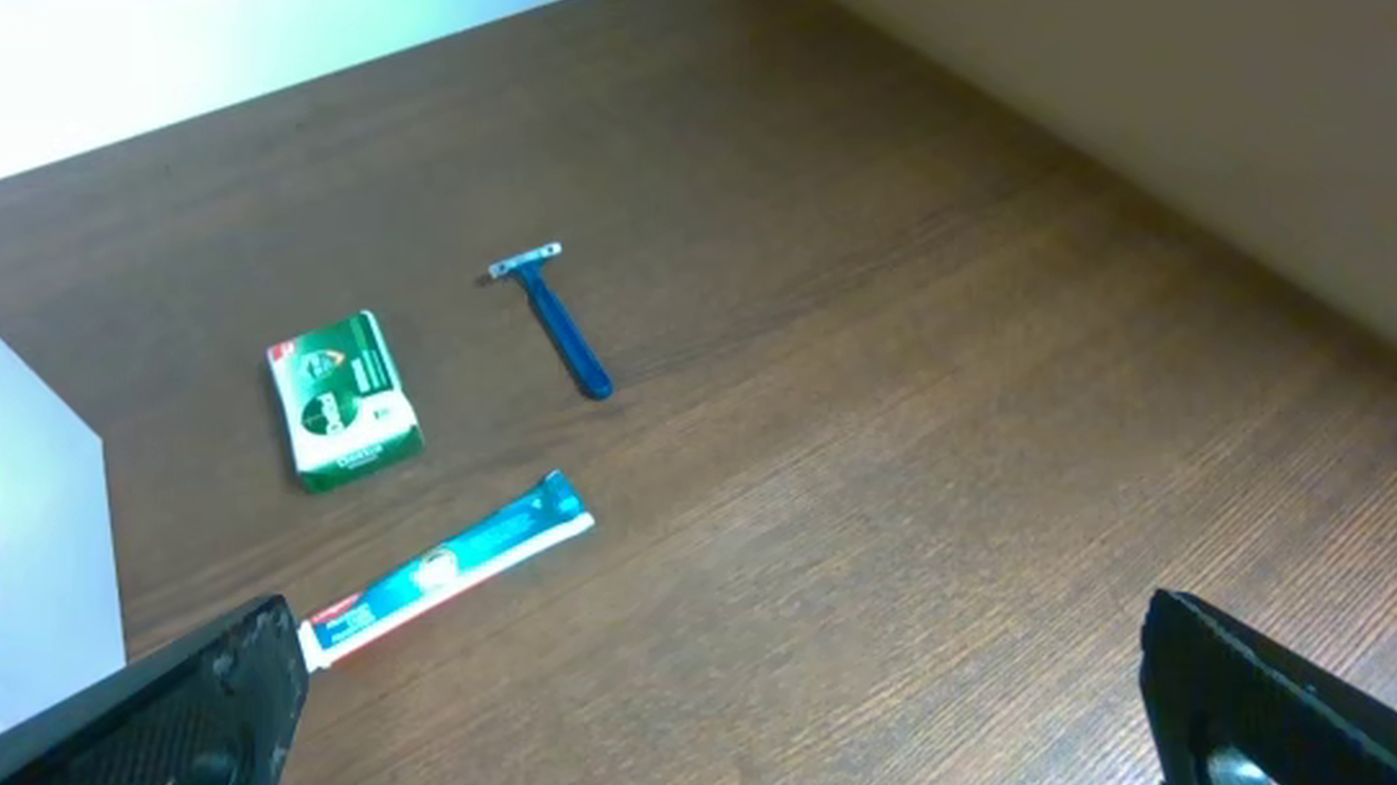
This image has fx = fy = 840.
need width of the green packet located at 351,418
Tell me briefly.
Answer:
Looks like 55 millimetres.
